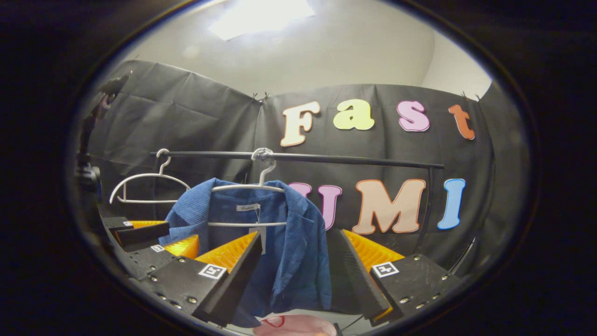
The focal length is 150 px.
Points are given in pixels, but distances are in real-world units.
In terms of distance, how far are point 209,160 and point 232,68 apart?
110.6cm

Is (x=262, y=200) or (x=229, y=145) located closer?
(x=262, y=200)

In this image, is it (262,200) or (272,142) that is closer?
(262,200)

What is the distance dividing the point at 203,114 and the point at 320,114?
727 millimetres

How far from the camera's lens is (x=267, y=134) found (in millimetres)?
996

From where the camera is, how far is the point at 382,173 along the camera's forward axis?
622 millimetres

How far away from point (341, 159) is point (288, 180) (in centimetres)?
53.8

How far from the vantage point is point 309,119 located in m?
0.869

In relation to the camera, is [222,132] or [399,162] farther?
[222,132]

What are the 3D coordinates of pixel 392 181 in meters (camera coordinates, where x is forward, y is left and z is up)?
(0.594, -0.434, -0.053)

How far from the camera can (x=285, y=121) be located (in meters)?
0.958

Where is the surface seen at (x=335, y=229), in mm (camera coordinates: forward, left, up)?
(659, -172, -317)

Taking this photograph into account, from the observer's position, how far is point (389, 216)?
56.6 centimetres

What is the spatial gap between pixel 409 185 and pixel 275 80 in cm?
136.9

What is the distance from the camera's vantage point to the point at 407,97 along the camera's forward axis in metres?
0.621

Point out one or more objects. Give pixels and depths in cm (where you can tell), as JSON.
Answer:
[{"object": "hamper", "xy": [294, 324]}, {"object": "jacket", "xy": [289, 247], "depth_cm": 26.4}]

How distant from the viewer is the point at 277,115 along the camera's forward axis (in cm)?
101.1

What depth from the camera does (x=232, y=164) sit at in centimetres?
83.1
